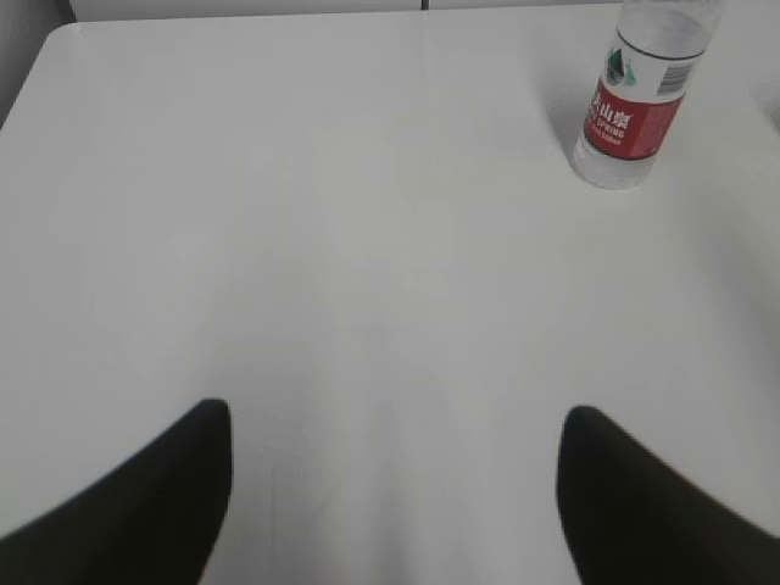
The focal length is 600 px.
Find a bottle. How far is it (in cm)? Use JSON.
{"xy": [662, 39], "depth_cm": 37.2}
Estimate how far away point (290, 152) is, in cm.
50.4
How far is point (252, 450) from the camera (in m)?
0.34
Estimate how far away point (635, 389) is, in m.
0.36
